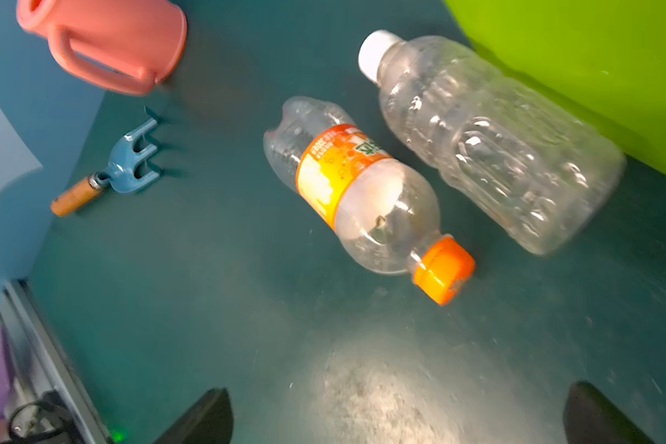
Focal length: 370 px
Which way should the gripper drift, right or left, to bump into the orange cap located at <447, 265>?
=> right
If the image is covered over from the top downward, is the bottle located at <370, 196> hidden before the orange cap located at <447, 265>?
=> yes
